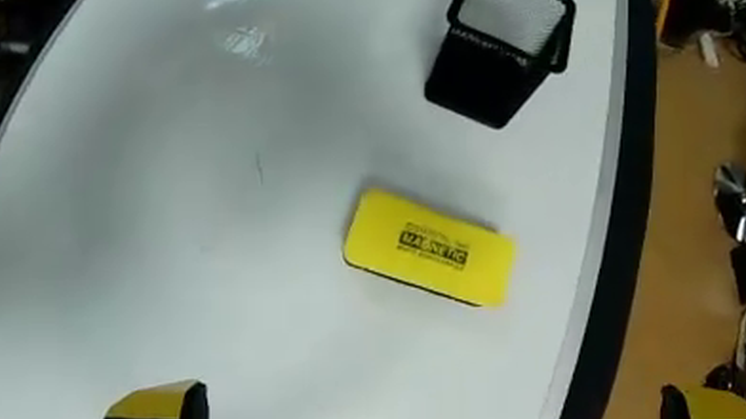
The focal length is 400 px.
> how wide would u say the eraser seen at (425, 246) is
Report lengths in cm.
4.9cm
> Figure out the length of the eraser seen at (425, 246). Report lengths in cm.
11.1cm
